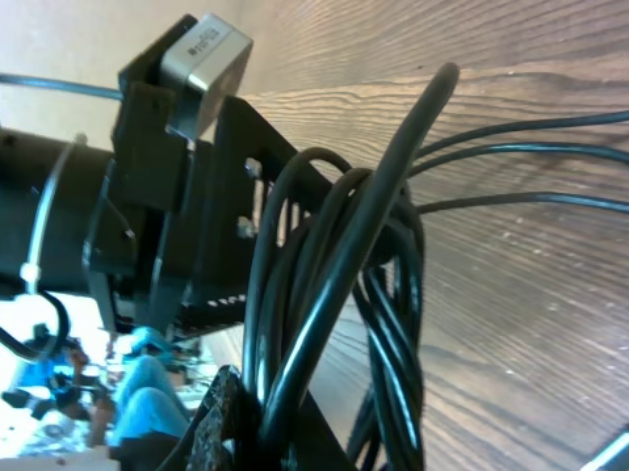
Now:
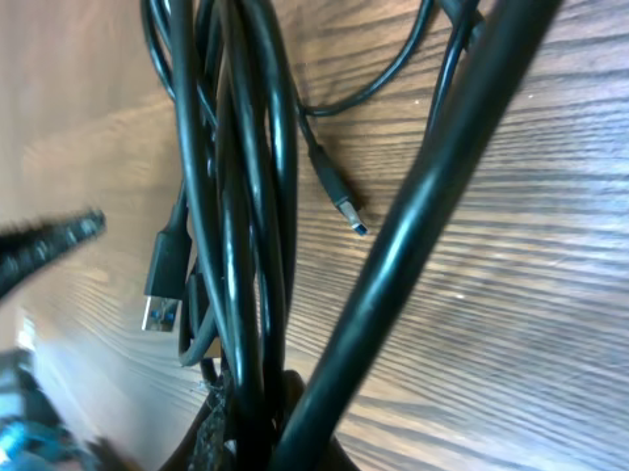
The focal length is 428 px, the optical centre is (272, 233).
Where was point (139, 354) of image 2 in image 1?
hidden
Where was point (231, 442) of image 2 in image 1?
on the gripper
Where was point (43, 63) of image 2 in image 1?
[275, 22]
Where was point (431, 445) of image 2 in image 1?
out of view
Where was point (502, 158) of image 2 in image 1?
out of view
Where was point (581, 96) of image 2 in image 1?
out of view
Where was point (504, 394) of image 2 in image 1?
out of view
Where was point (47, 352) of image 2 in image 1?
hidden
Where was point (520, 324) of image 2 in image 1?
out of view
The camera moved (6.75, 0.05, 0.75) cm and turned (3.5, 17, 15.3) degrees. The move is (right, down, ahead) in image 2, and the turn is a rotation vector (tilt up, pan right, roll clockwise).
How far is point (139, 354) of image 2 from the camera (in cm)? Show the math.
In image 1: hidden, so can't triangulate
Estimated depth: about 39.5 cm
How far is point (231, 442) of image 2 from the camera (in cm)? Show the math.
In image 1: it moves with the camera, so can't triangulate
Estimated depth: about 6.1 cm
